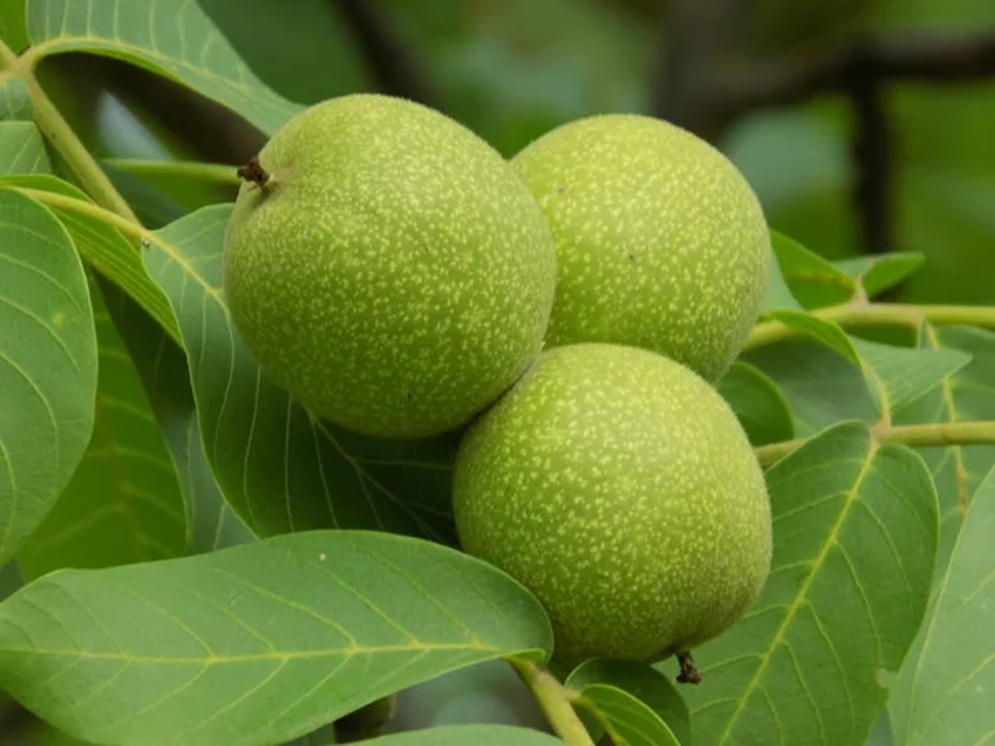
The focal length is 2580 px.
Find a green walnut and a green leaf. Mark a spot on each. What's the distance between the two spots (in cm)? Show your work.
Green walnut: pixel (388, 267), depth ≈ 34.9 cm
Green leaf: pixel (279, 428), depth ≈ 37.8 cm
Offset in the image plane ≈ 2.8 cm
Depth offset = 37.8 − 34.9 = 2.9 cm
Distance = √(offset in the image plane² + depth offset²) = √(2.8² + 2.9²) = 4.0 cm
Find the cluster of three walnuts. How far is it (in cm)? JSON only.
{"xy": [528, 343], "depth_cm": 36.5}
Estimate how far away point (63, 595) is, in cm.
33.8
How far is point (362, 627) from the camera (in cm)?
34.8
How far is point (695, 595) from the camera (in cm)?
35.6
